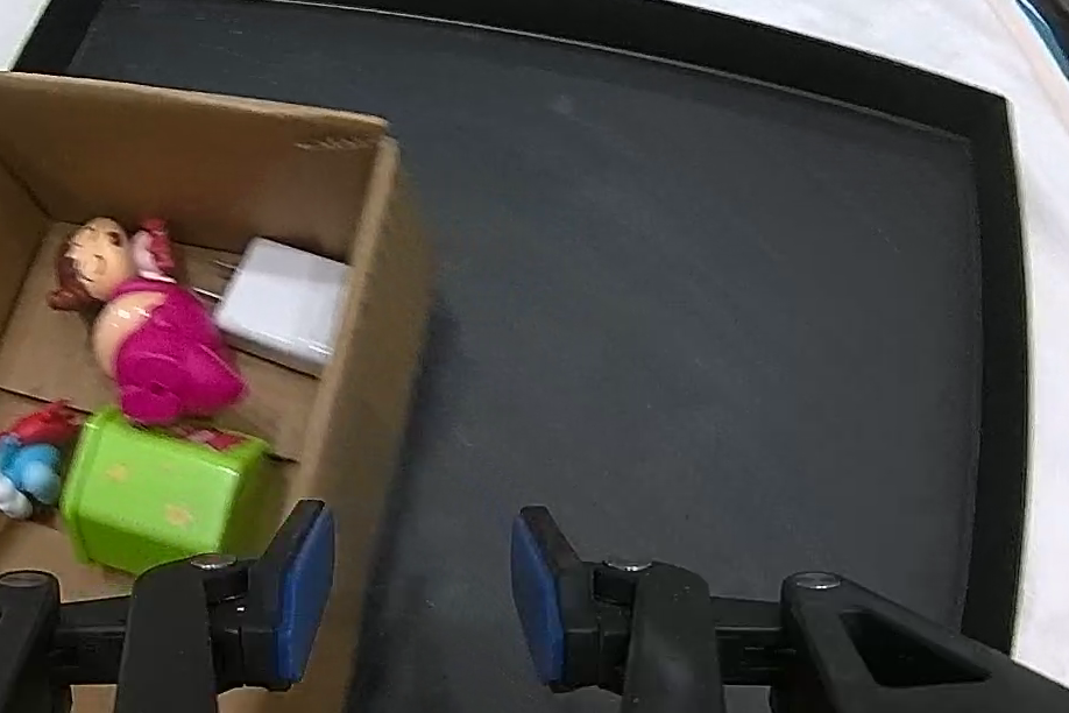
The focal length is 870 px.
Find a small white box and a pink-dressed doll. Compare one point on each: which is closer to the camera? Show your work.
Small white box: at (282, 305), depth ≈ 28.5 cm
Pink-dressed doll: at (153, 337), depth ≈ 24.9 cm
Comparison: 24.9 < 28.5
Closer to the camera: pink-dressed doll
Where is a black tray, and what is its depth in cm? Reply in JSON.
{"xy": [729, 326], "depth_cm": 31.0}
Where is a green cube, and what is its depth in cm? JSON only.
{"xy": [147, 500], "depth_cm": 24.0}
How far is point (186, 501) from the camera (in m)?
0.24
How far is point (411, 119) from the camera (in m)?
0.34
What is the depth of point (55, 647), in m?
0.08
